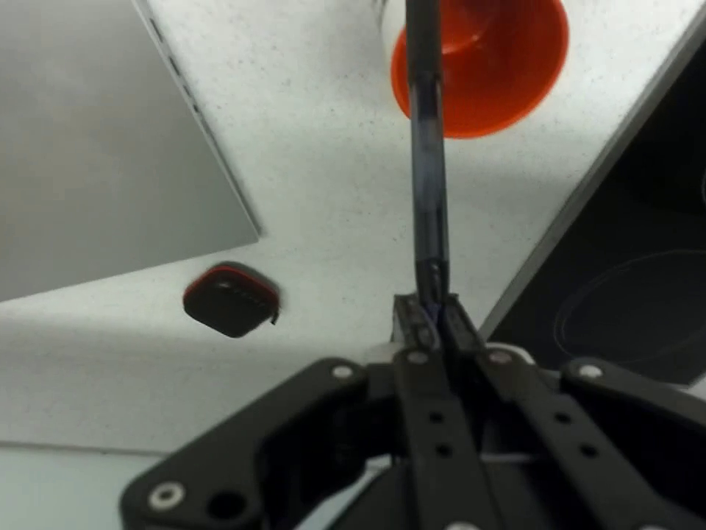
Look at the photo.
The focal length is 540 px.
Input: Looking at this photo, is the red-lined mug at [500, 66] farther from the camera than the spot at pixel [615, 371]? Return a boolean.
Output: true
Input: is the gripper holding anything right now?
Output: Yes, it looks to be gripping a long, thin dark stick-like object.
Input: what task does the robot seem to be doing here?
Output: It seems to be moving a long, thin dark object over or toward a cup.
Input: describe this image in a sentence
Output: A wrist-camera view of a black gripper with a slim dark object over a speckled light counter, with a red-orange-lined cup, a small black case with red trim, a grey panel and a black cooktop-like surface around it.
